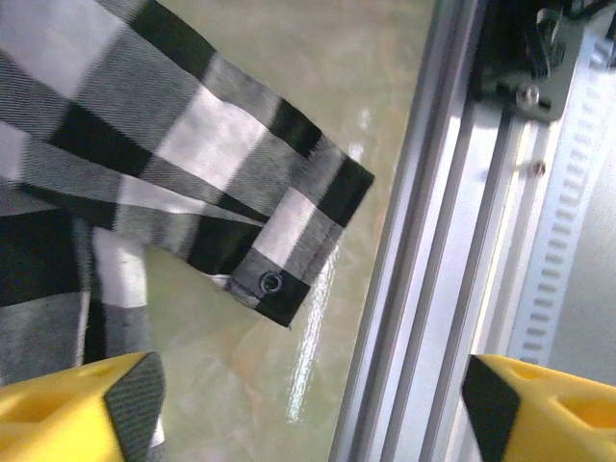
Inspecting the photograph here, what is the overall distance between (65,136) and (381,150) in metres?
0.163

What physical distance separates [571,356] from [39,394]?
337 millimetres

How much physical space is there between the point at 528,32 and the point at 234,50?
18.0 cm

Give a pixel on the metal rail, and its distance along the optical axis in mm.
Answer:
(433, 240), 244 mm

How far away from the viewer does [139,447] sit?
83 millimetres

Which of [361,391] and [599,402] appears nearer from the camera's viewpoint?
[599,402]

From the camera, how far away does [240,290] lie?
20.7cm

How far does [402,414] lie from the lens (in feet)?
0.814

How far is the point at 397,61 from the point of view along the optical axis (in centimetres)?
22.6

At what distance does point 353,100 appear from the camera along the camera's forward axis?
0.724ft

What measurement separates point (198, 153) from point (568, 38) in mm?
249

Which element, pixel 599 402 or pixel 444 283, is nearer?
pixel 599 402

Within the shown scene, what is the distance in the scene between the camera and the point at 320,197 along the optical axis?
0.216m

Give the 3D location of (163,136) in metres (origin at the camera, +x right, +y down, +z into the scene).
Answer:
(-0.065, -0.042, 0.168)

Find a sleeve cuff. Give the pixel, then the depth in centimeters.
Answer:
(289, 251), 21.4 centimeters

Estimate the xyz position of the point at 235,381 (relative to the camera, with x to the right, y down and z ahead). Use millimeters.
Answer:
(-42, 86, 216)

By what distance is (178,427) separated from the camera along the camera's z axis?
0.209 m

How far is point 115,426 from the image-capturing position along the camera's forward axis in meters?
0.073

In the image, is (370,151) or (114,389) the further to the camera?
(370,151)
